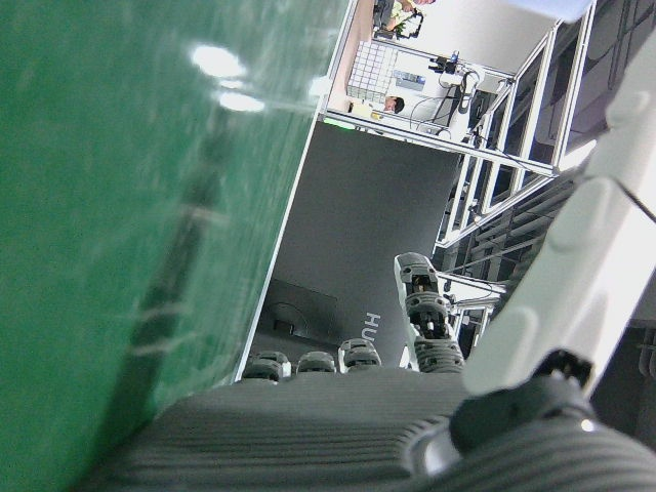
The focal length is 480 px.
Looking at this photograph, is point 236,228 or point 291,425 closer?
point 291,425

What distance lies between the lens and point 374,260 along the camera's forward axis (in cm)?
59.0

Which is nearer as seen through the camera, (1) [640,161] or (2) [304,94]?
(1) [640,161]

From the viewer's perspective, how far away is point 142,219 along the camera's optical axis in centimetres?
7.4

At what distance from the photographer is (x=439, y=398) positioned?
8.9 cm

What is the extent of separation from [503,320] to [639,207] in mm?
27

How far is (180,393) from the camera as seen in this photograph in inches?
5.15

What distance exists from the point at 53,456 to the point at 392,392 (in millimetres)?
58

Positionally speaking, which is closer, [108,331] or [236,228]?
[108,331]

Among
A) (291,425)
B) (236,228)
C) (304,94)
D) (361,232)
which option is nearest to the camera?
(291,425)

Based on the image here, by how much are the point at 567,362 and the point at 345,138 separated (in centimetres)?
51.3

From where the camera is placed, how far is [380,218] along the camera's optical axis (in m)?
0.578

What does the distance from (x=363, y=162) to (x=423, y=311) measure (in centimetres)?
39.2

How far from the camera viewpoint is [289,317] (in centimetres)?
62.9

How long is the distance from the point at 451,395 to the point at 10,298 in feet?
0.243

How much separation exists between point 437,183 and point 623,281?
0.501m

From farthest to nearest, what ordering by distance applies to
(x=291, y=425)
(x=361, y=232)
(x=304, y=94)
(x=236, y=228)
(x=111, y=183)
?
(x=361, y=232) → (x=304, y=94) → (x=236, y=228) → (x=291, y=425) → (x=111, y=183)

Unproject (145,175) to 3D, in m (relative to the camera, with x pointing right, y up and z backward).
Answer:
(-0.027, 0.011, -0.071)

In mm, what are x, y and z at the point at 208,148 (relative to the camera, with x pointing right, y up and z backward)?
(-24, 21, -96)

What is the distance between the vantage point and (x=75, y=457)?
2.85 inches

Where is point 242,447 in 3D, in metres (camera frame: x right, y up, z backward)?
(-0.014, -0.033, -0.078)

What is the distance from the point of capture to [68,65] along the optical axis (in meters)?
0.047

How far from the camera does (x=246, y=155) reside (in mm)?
131
